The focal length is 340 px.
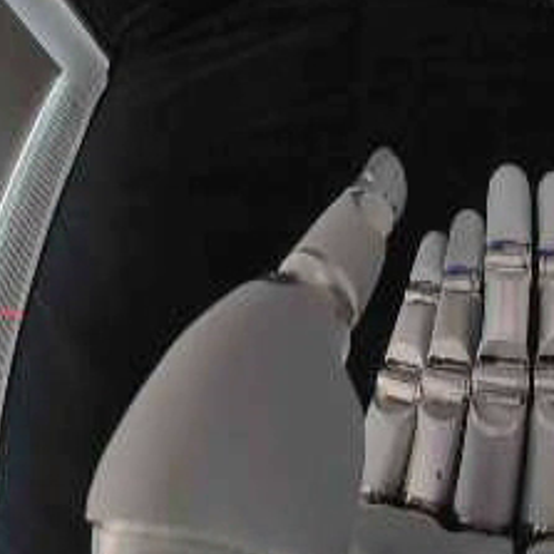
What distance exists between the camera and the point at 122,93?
1553 millimetres

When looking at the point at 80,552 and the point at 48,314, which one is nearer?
the point at 80,552

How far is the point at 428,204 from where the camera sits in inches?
26.17

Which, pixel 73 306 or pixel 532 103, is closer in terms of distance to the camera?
pixel 532 103

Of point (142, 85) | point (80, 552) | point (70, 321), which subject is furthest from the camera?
point (142, 85)

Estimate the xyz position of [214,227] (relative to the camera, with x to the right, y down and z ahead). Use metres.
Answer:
(-0.174, -0.112, 0.923)

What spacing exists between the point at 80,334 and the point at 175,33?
1.228 meters

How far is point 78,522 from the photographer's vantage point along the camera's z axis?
32.55 inches

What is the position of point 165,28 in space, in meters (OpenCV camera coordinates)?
(-0.602, -1.023, 1.532)

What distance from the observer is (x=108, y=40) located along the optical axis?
1.615 meters

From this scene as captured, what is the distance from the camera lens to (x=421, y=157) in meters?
0.708

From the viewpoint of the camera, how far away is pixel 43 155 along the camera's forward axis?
4.732ft

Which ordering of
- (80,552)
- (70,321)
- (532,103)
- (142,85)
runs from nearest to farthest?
1. (532,103)
2. (80,552)
3. (70,321)
4. (142,85)

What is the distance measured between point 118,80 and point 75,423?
56.23 inches

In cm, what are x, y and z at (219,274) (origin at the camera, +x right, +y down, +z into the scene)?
(-14.9, -0.7, 86.0)

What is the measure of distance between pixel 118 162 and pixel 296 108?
2.700ft

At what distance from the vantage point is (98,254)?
1.169m

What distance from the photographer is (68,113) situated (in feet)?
5.040

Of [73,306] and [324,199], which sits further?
[73,306]

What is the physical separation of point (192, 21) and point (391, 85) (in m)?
1.155

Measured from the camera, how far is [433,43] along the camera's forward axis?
0.799 metres

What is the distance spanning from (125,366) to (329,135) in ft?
2.538

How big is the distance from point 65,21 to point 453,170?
180.0 cm
